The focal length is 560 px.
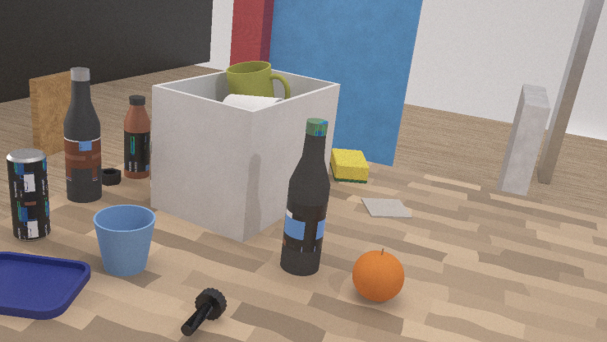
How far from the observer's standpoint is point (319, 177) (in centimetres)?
77.9

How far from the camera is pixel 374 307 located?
2.532ft

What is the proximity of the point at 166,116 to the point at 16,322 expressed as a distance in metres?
0.389

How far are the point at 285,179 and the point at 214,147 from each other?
156 mm

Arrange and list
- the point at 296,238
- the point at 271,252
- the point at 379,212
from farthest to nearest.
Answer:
the point at 379,212, the point at 271,252, the point at 296,238

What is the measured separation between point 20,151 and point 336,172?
0.621 m

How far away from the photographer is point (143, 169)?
108.5 cm

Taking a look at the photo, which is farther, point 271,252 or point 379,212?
point 379,212

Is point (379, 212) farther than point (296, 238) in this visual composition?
Yes

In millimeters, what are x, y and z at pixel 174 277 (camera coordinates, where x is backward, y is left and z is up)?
(-783, 183, -151)

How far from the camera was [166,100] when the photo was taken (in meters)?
0.896

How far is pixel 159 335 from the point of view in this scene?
665mm

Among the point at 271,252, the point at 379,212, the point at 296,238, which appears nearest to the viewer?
the point at 296,238

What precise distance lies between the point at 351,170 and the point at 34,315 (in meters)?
0.701

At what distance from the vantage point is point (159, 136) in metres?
0.924

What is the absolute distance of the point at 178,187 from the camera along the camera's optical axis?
3.067ft

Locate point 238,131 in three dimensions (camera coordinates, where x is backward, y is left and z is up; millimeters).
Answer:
(-841, 99, 59)

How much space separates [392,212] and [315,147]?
0.352 metres

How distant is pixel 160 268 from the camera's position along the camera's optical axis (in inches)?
31.50

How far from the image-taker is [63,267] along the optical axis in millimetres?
767

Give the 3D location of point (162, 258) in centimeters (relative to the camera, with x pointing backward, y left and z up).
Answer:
(-82.5, 21.2, -13.1)

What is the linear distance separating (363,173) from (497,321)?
0.480m
